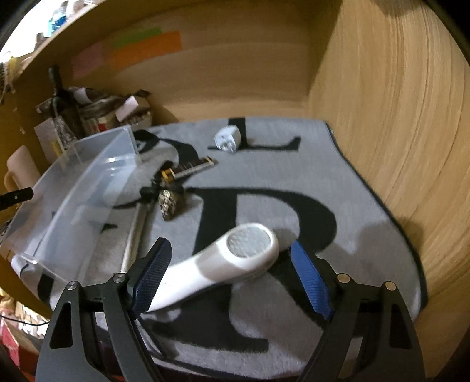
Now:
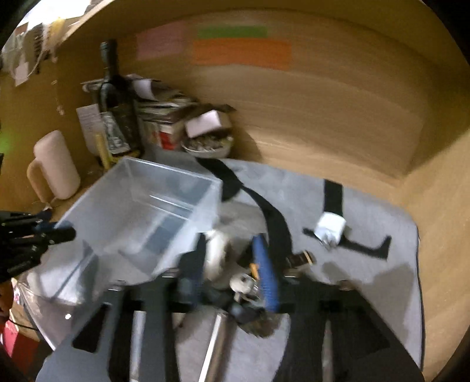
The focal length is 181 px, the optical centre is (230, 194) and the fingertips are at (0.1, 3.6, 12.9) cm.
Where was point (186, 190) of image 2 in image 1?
[113, 146]
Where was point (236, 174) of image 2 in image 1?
[156, 134]
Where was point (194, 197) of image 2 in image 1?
[121, 150]
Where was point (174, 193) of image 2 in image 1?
[108, 153]
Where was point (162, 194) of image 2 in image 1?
[101, 159]
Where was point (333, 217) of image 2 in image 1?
[226, 128]
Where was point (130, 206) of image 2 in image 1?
[80, 175]
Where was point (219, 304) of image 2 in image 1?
[139, 200]
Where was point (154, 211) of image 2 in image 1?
[96, 172]
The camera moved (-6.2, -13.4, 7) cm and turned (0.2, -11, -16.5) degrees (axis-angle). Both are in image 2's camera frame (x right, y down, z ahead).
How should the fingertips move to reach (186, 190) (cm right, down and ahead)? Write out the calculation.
Same point in image 1: (113, 146)
Lens distortion: too large to triangulate
Depth by eye ≈ 24.8 cm
Right of the camera = (x - centre x) · depth / focal length = (186 - 230) · 24.8 / 181 = -6.0 cm
Down from the camera = (y - centre y) · depth / focal length = (190 - 194) · 24.8 / 181 = -0.5 cm
From the fingertips = (right, down, depth) - fingertips = (-6.0, -0.5, 24.8) - (0.1, 3.6, 12.9) = (-6.1, -4.1, 11.9) cm
Between the fingers? no
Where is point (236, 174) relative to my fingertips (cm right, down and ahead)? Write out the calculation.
Same point in image 1: (156, 134)
Lens distortion: too large to triangulate
Depth by eye ≈ 34.0 cm
Right of the camera ≈ 1.2 cm
Down from the camera ≈ -3.9 cm
From the fingertips = (right, down, depth) - fingertips = (1.2, -3.9, 34.0) - (0.1, 3.6, 12.9) = (1.1, -7.5, 21.1) cm
Between the fingers? no
